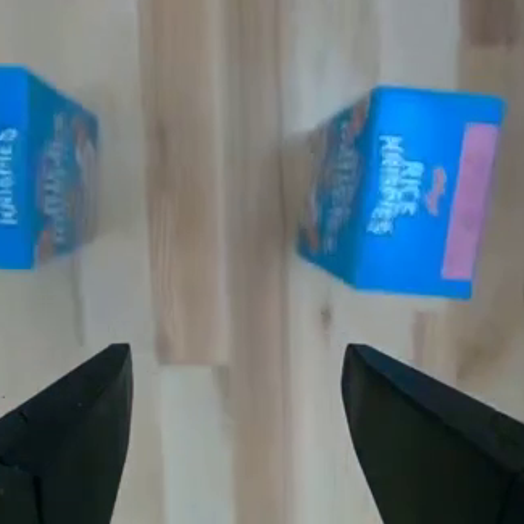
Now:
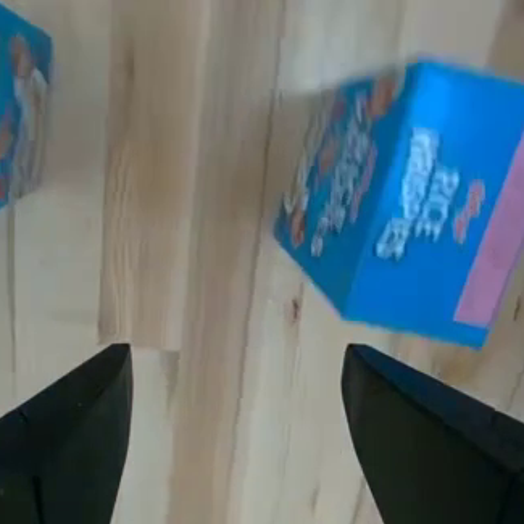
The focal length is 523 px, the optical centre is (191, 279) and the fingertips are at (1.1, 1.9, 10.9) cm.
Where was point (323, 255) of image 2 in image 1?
[334, 250]
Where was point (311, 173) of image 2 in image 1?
[317, 191]
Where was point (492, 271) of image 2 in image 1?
[465, 233]
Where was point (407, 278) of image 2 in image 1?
[398, 247]
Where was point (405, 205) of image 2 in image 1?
[385, 192]
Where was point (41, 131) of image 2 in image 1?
[94, 189]
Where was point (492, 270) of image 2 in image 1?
[465, 232]
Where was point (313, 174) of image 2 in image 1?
[318, 192]
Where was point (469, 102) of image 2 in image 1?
[421, 110]
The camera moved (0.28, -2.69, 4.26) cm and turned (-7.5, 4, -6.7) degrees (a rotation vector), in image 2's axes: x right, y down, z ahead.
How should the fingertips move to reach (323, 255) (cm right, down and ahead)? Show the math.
Same point in image 1: (334, 250)
Lens distortion: small
Corrected for the turn = (334, 250) rotated by (7.5, -4, 6.7) degrees = (304, 196)
Shift in y = 196 - 255 = -59 px
Pixels from centre = 196 - 279 = -83 px
Depth = (focal length * move down - pixels from centre * move ahead) / shift = (523 * (-2.69) - (-83) * 4.26) / (-59) = (-1406.87 - (-353.58)) / (-59) = -1053.29 / (-59) = 17.9 cm
Right of the camera = (x - centre x) * depth / focal length = (323 - 191) * 17.9 / 523 = 4.5 cm
Down from the camera = (y - centre y) * depth / focal length = (255 - 279) * 17.9 / 523 = -0.8 cm
From the fingertips = (right, down, depth) - fingertips = (4.5, -0.8, 17.9) - (1.1, 1.9, 10.9) = (3.4, -2.7, 7.0) cm
If I closed now, would that point be between the fingertips? no
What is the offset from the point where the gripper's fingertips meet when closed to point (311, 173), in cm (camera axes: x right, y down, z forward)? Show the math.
Same point in image 1: (317, 191)
Lens distortion: small
Corrected for the turn = (317, 191) rotated by (7.5, -4, 6.7) degrees = (296, 134)
Shift in y = 134 - 173 = -39 px
Pixels from centre = 134 - 279 = -145 px
Depth = (focal length * move down - pixels from centre * move ahead) / shift = (523 * (-2.69) - (-145) * 4.26) / (-39) = (-1406.87 - (-617.7)) / (-39) = -789.17 / (-39) = 20.2 cm
Right of the camera = (x - centre x) * depth / focal length = (311 - 191) * 20.2 / 523 = 4.6 cm
Down from the camera = (y - centre y) * depth / focal length = (173 - 279) * 20.2 / 523 = -4.1 cm
From the fingertips = (right, down, depth) - fingertips = (4.6, -4.1, 20.2) - (1.1, 1.9, 10.9) = (3.5, -6.0, 9.3) cm
If I closed now, would that point be between the fingertips? no
